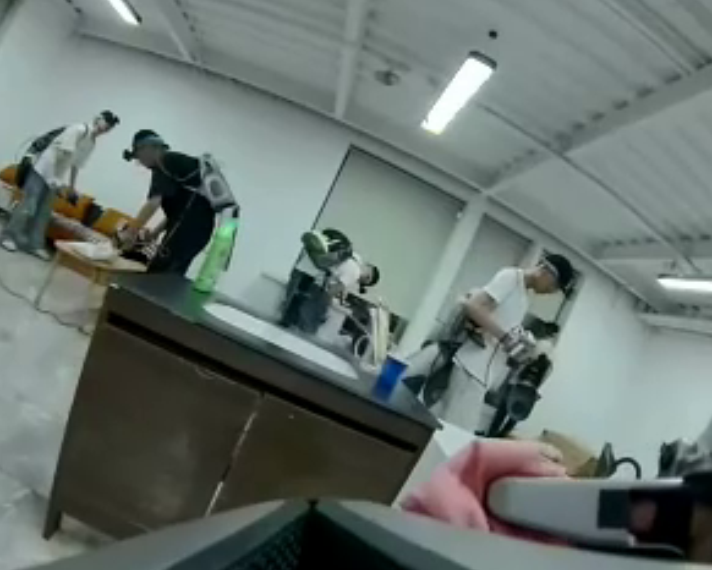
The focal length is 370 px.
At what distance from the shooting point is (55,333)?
69.16 inches

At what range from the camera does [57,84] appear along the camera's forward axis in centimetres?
364.5

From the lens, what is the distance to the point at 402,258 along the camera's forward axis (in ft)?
15.100

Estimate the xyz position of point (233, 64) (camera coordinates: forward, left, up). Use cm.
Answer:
(395.8, 136.5, 265.2)

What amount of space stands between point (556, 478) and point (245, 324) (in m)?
0.814

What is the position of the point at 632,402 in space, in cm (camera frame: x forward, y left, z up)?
(471.3, -407.0, -158.7)

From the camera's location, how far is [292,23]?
2.998 m

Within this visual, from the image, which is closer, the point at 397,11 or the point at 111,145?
the point at 397,11

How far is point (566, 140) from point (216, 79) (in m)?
3.839

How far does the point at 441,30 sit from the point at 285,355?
2.725 m

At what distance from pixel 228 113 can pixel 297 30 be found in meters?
1.470

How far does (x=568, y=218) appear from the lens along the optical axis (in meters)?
4.361

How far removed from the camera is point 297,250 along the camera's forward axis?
170.41 inches

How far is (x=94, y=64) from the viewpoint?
12.304 feet

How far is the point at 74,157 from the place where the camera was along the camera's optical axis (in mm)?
2747

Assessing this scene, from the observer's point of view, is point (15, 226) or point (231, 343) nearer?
point (231, 343)

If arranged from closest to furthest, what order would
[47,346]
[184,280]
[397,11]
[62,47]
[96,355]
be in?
1. [96,355]
2. [184,280]
3. [47,346]
4. [397,11]
5. [62,47]

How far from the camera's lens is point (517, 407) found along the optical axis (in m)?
4.350

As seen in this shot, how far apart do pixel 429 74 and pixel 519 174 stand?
4.565ft

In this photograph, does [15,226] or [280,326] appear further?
[15,226]

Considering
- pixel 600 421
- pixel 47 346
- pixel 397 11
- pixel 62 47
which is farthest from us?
pixel 600 421

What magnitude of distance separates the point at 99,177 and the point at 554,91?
4.745 m

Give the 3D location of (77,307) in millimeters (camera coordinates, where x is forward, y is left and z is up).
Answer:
(2304, 2073, -126)
